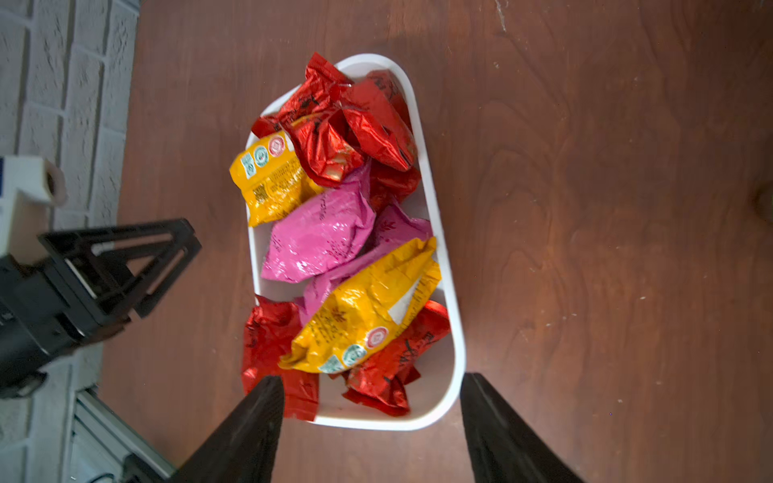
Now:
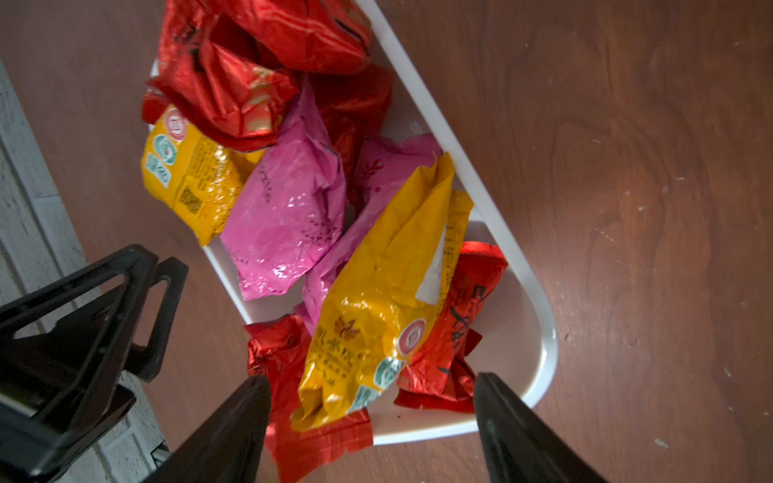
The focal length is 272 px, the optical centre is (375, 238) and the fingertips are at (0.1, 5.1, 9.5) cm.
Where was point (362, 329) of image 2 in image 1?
[348, 319]
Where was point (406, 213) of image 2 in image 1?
[399, 261]
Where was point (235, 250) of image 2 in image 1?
[277, 239]
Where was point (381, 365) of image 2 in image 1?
[351, 347]
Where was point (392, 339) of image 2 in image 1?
[364, 331]
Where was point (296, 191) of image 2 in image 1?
[341, 221]
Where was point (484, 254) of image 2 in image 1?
[439, 313]
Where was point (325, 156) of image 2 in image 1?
[365, 209]
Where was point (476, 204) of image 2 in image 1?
[443, 277]
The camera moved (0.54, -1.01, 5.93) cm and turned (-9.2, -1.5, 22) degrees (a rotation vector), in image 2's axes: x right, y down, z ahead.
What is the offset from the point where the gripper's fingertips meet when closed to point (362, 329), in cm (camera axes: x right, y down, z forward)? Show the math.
Match in image 1: (348, 319)
Lens distortion: small
With the camera's turn undone = (348, 319) rotated by (9.2, 1.5, -22) degrees = (379, 277)
Parallax in y = 277 - 329 = -52 px
Pixels from centre = 277 - 238 = 39 px
Depth = (focal length × move down - pixels from centre × move ahead) / parallax = (272 × (-1.01) - 39 × 5.93) / (-52) = (-274.72 - 231.27) / (-52) = -505.99 / (-52) = 9.7 cm
Right of the camera ≈ -0.5 cm
Down from the camera ≈ 3.0 cm
From the fingertips = (right, down, depth) - fingertips = (-0.5, 3.0, 9.7) - (0.1, 5.1, 9.5) = (-0.6, -2.1, 0.2) cm
Would closing now pinch that exact spot? maybe
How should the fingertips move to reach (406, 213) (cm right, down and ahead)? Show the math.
Match in image 1: (399, 261)
Lens distortion: small
With the camera's turn undone = (399, 261) rotated by (9.2, 1.5, -22) degrees = (405, 206)
Parallax in y = 206 - 213 = -7 px, too small to triangulate
Estimated depth ≈ 10.1 cm
Right of the camera = (x - centre x) × depth / focal length = (406 - 375) × 10.1 / 272 = 1.2 cm
Down from the camera = (y - centre y) × depth / focal length = (213 - 238) × 10.1 / 272 = -0.9 cm
From the fingertips = (right, down, depth) - fingertips = (1.2, -0.9, 10.1) - (0.1, 5.1, 9.5) = (1.1, -6.0, 0.6) cm
Would closing now pinch that exact spot? no
